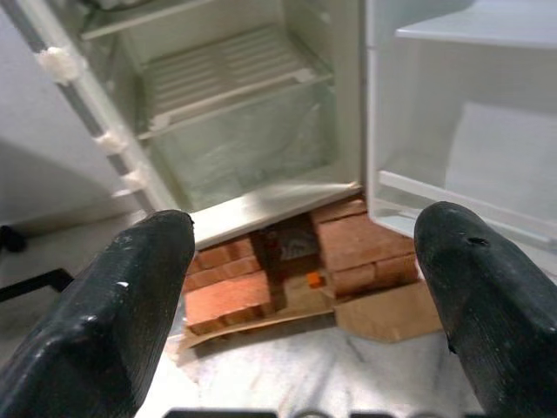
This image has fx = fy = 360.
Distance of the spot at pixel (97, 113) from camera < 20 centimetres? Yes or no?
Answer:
No
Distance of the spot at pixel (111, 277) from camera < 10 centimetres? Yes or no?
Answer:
Yes
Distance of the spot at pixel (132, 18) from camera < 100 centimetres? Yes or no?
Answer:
Yes
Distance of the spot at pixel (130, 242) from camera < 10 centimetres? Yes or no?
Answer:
Yes
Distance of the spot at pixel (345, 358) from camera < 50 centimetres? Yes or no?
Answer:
No
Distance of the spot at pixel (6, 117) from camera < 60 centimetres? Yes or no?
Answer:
No
